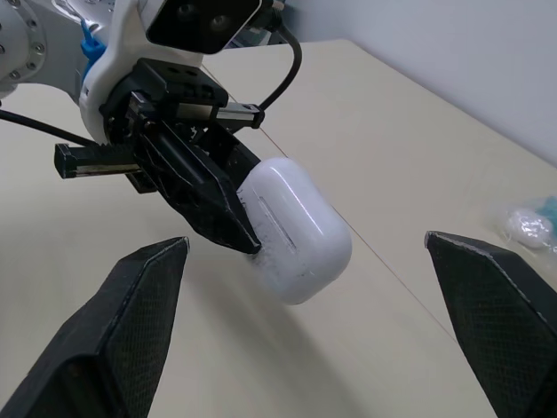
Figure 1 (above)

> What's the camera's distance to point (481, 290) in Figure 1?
7.5 centimeters
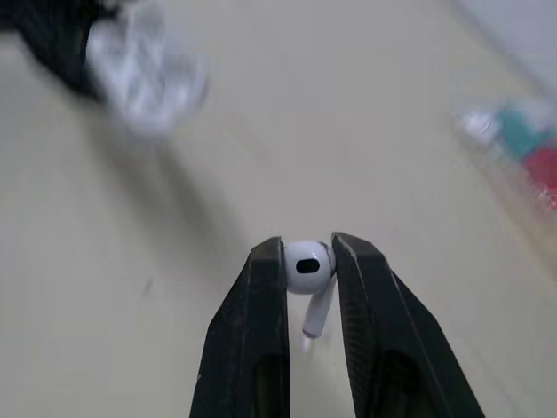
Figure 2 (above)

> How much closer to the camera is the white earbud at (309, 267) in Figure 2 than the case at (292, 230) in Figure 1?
2.2 centimeters
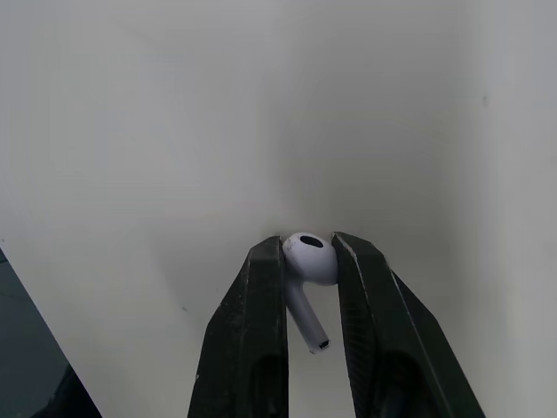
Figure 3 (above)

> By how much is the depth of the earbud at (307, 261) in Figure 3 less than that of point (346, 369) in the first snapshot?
18.4 centimeters
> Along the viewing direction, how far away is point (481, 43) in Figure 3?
8.1 centimeters
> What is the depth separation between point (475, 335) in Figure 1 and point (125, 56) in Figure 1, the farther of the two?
7.4 centimeters
